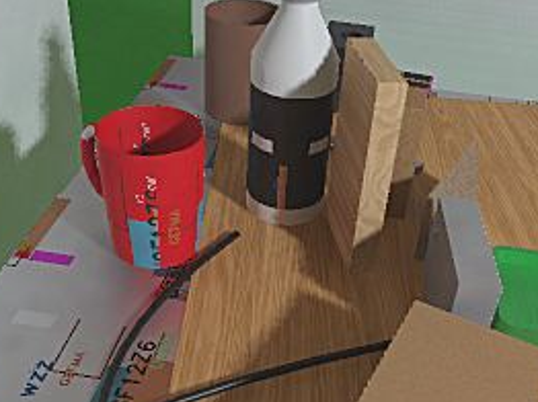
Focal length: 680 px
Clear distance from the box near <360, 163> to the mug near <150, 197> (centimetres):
10
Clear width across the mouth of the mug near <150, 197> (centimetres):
7
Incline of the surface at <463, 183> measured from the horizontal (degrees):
76
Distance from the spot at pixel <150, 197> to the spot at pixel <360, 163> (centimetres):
14
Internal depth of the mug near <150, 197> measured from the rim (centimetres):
9
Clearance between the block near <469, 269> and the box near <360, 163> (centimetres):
4
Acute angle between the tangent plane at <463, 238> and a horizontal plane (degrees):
0
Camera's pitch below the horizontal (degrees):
34
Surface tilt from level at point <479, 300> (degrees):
90
